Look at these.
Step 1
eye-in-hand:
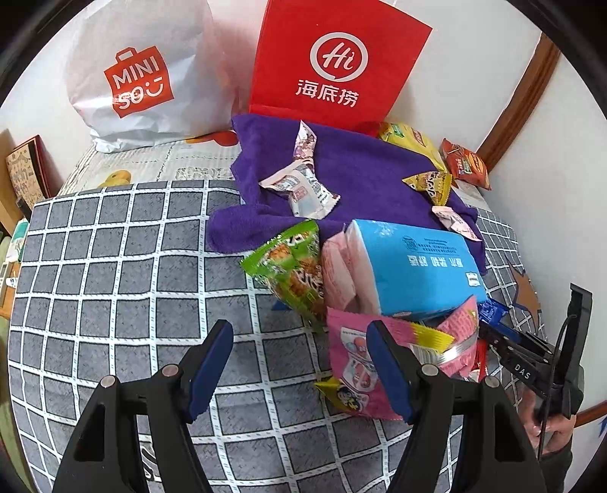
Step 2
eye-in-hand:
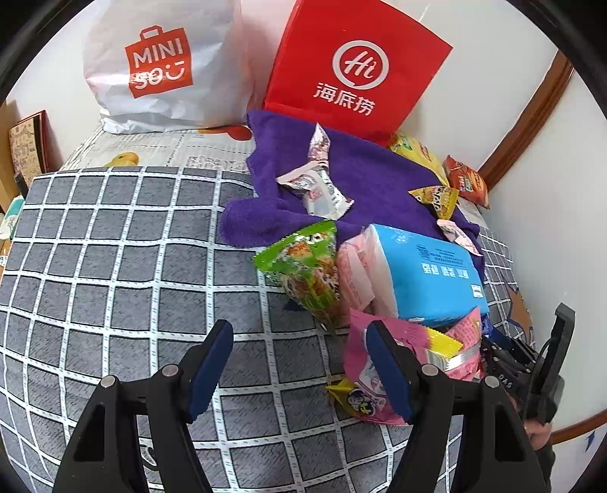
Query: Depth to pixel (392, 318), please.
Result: 14.3 centimetres
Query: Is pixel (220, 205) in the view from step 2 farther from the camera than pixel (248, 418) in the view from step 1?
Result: yes
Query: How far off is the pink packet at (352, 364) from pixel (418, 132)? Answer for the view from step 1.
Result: 51.9 centimetres
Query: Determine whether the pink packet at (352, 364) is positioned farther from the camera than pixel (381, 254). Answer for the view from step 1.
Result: no
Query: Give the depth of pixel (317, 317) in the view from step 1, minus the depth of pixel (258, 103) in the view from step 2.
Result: -14.0 centimetres
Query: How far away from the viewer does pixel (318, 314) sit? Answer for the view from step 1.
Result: 17.2 centimetres
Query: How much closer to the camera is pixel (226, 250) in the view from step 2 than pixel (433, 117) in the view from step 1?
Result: 23.7 centimetres
